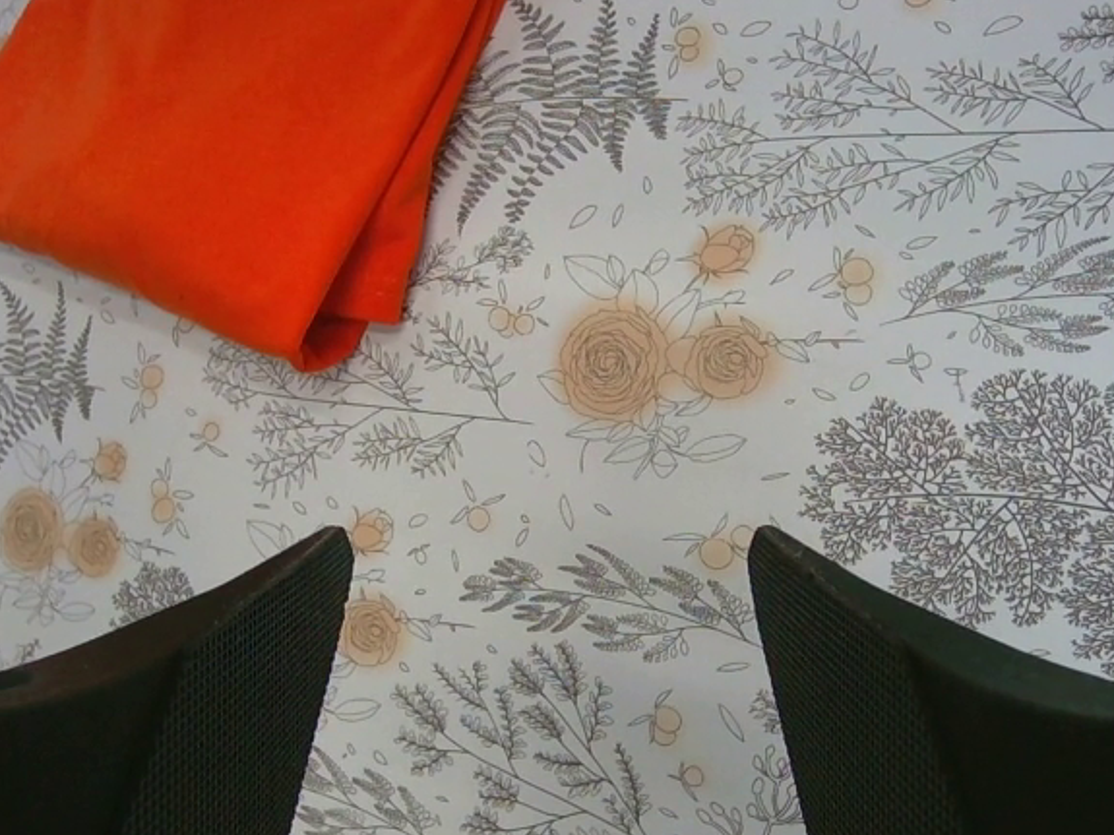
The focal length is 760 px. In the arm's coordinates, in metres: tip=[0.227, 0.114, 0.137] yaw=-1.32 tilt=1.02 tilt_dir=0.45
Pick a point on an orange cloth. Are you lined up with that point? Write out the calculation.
Orange cloth: pixel (212, 142)
Spot straight below the gripper: (662, 539)
Gap right in the picture ≈ -0.168 m
Gap up in the picture ≈ 0.155 m
Picture right, in the arm's axes = (cos(yaw), sin(yaw)) = (cos(-1.32), sin(-1.32)) = (0.248, -0.969)
Picture up, in the arm's axes = (-sin(yaw), cos(yaw)) = (0.969, 0.248)
Move = gap right × picture right + gap up × picture up = -0.168 × (0.248, -0.969) + 0.155 × (0.969, 0.248) = (0.109, 0.201) m
Goal = tip + move = (0.227, 0.114) + (0.109, 0.201) = (0.336, 0.315) m
Distance to move = √(0.109² + 0.201²) = 0.229 m
Lined up (within 0.02 m)? 0.229 ≥ 0.02, so no
